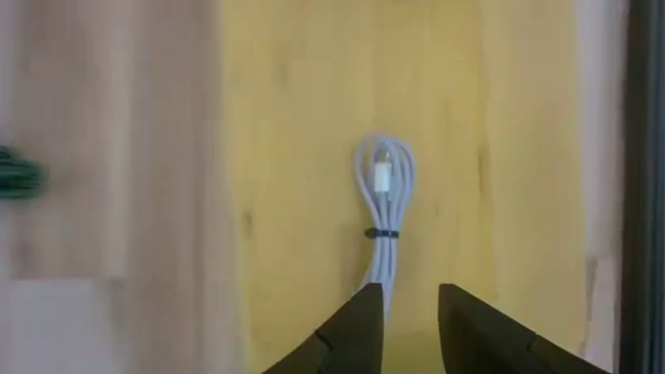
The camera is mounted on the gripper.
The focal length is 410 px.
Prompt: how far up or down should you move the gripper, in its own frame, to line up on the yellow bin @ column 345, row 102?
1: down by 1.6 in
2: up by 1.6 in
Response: 2: up by 1.6 in

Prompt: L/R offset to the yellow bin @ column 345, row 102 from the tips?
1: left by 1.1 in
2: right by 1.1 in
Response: 1: left by 1.1 in

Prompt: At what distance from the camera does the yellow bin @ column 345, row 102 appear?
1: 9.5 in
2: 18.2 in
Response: 1: 9.5 in

